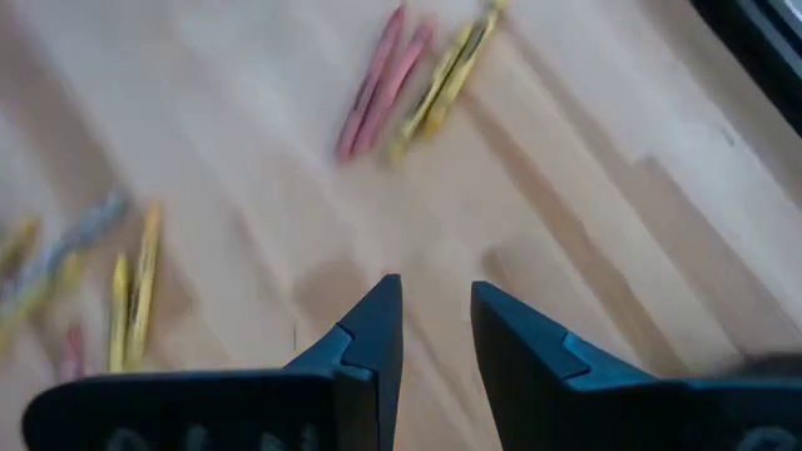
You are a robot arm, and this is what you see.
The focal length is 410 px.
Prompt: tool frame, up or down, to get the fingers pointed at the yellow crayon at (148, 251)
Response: Down

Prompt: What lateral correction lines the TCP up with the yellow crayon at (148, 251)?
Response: Left: 15.2 centimeters

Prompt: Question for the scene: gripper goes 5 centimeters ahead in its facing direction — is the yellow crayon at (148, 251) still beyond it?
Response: Yes

